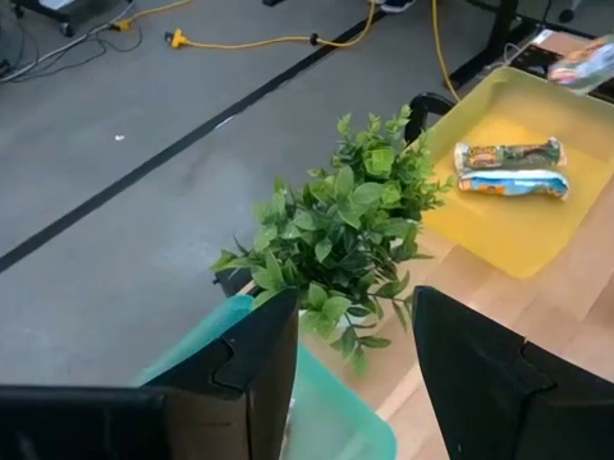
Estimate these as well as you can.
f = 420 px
point (489, 84) distance from lens ... 58 centimetres
closer: point (498, 82) or point (429, 40) ... Point (498, 82)
z offset point (317, 382) from point (519, 340) ... 31 centimetres
point (172, 36) camera range ... 247 centimetres
point (371, 44) distance from viewpoint ... 228 centimetres
point (317, 382) to point (519, 340) straight line ... 33 centimetres
real distance point (489, 84) to point (498, 82) ... 2 centimetres
